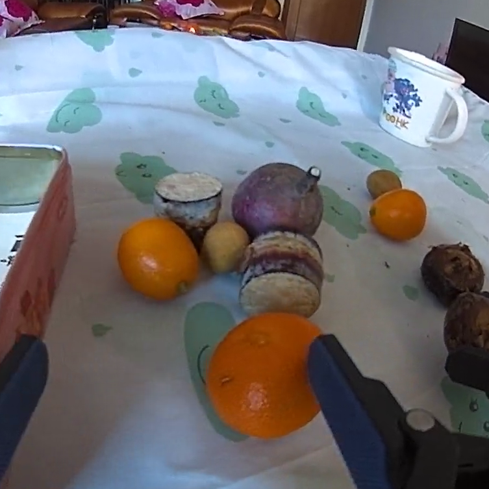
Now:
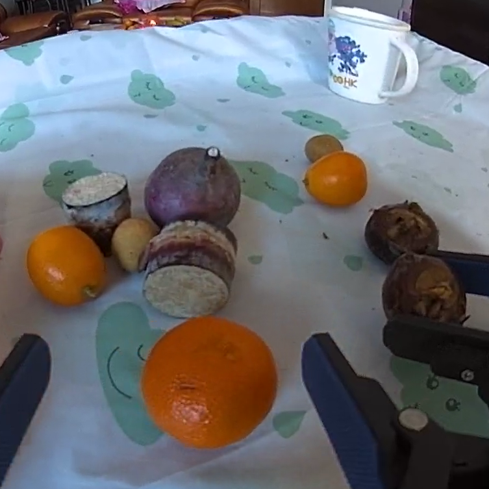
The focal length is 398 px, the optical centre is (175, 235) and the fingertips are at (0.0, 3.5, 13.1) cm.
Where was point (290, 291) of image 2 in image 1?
[359, 311]
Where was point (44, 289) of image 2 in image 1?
[135, 279]
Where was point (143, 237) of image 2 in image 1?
[238, 241]
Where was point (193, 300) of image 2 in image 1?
[284, 308]
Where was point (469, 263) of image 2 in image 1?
out of view
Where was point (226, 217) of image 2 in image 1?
[309, 234]
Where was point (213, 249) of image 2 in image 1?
[311, 262]
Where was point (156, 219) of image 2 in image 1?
[246, 226]
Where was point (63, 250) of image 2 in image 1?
[164, 243]
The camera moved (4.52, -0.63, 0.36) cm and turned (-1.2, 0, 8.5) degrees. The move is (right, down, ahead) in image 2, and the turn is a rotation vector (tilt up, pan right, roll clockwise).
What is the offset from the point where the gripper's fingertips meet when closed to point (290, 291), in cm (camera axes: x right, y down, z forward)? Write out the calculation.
In image 1: (359, 311)
Lens distortion: too large to triangulate
Depth ~ 18.6 cm
Right of the camera ~ 5.6 cm
Down from the camera ~ 2.7 cm
From the fingertips = (right, down, depth) - fingertips = (5.6, 2.7, 18.6) - (0.0, 3.5, 13.1) = (5.6, -0.8, 5.5) cm
Would closing now pinch that exact spot? no
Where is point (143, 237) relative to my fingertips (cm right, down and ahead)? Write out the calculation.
In image 1: (238, 241)
Lens distortion: small
Without the rotation = (238, 241) rotated by (1.2, 0, -8.5) degrees = (238, 223)
Parallax in x = 238 - 143 = 95 px
Pixels from centre = 238 - 175 = 63 px
Depth = (focal length * move right - pixels from centre * move ahead) / parallax = (398 * 4.52 - 63 * 0.36) / 95 = (1798.96 - 22.68) / 95 = 1776.28 / 95 = 18.7 cm
Right of the camera = (x - centre x) * depth / focal length = (143 - 175) * 18.7 / 398 = -1.5 cm
Down from the camera = (y - centre y) * depth / focal length = (237 - 235) * 18.7 / 398 = 0.1 cm
From the fingertips = (right, down, depth) - fingertips = (-1.5, 0.1, 18.7) - (0.0, 3.5, 13.1) = (-1.5, -3.4, 5.6) cm
Would closing now pinch that exact spot? no
